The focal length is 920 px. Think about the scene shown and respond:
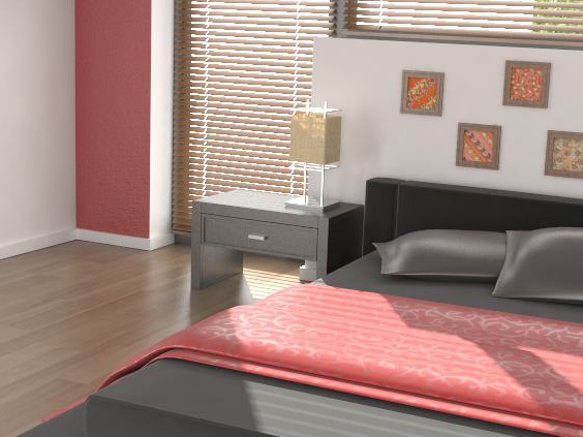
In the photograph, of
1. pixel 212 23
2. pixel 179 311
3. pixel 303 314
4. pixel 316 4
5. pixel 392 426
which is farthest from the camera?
pixel 212 23

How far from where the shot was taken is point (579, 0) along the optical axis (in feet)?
13.2

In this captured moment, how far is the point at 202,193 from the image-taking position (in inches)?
203

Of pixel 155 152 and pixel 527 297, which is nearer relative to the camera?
pixel 527 297

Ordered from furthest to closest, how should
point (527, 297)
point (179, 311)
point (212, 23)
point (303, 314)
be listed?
point (212, 23)
point (179, 311)
point (527, 297)
point (303, 314)

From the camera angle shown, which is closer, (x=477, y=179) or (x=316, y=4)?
(x=477, y=179)

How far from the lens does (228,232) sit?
4.26 metres

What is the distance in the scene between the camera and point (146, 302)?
13.7ft

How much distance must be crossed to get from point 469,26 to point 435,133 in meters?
0.57

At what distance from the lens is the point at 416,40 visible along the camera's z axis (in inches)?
176

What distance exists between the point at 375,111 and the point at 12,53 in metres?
1.88

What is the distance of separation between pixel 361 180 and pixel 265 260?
0.86 metres

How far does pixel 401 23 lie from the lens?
14.6ft

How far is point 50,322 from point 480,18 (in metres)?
2.36

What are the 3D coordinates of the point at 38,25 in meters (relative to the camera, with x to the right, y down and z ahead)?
(-1.31, -1.01, 4.90)

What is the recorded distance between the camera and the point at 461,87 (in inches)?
161

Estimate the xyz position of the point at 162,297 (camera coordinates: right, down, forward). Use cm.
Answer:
(-58, 36, 425)

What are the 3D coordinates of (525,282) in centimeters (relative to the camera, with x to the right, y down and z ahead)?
(84, 23, 323)

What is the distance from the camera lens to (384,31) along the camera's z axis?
4538mm

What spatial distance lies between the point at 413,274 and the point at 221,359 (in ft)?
3.64

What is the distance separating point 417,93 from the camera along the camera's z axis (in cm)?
419

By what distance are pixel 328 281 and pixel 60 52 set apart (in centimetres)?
244

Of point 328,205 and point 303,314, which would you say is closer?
point 303,314
